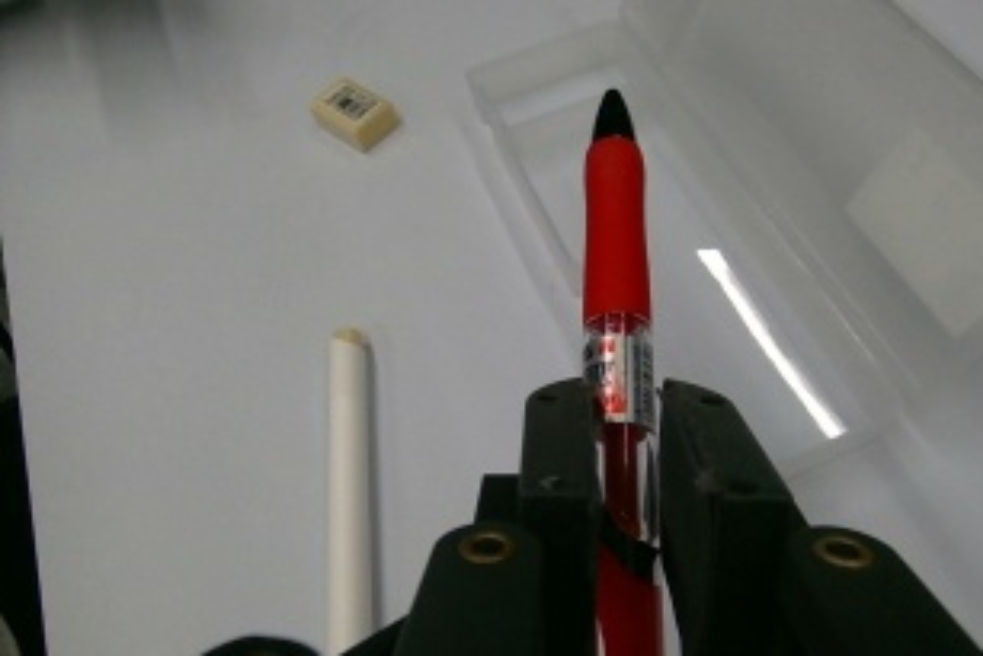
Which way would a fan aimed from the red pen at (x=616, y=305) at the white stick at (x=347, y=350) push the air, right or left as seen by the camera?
left

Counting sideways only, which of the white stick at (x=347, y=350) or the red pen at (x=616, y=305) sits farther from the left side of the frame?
the red pen

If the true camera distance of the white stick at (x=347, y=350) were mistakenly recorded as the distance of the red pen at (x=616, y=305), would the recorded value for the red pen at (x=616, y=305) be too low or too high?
too high

